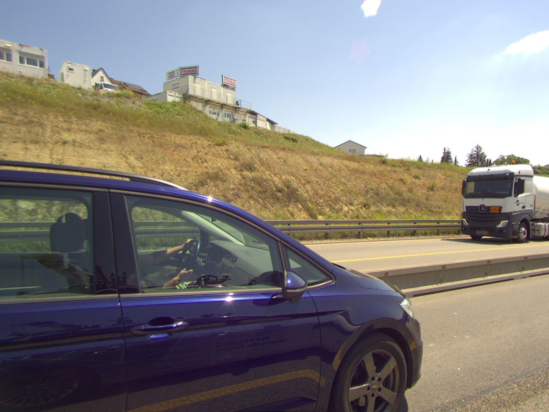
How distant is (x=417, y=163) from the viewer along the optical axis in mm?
34323

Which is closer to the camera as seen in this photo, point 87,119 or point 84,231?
point 84,231

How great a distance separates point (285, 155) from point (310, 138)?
84.0 feet

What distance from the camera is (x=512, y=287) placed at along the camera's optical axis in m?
6.18

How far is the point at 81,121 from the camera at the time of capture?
20596 millimetres

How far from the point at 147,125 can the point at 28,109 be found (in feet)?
20.9

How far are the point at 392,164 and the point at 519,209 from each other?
16.9 metres

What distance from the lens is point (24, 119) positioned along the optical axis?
1881 centimetres

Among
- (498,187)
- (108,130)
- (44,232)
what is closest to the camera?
(44,232)

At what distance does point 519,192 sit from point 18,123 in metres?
25.9

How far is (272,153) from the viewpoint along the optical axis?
83.6 feet

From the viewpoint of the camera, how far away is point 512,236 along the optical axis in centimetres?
1799

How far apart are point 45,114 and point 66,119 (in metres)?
1.12

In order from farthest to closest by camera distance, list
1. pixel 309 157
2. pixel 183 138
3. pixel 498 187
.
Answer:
pixel 309 157 > pixel 183 138 > pixel 498 187

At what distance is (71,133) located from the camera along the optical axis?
19.3 metres

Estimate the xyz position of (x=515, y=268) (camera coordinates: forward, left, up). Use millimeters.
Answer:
(7597, -5531, -1372)

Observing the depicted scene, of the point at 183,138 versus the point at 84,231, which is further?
the point at 183,138

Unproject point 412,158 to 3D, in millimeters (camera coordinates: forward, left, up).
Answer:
(34492, -14230, 4668)

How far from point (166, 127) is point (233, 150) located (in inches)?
188

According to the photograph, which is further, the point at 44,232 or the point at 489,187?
the point at 489,187

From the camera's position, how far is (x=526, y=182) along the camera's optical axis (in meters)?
16.2

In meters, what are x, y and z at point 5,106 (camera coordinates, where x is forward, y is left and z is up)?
(19.24, 14.95, 5.28)

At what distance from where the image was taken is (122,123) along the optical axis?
21.9 metres
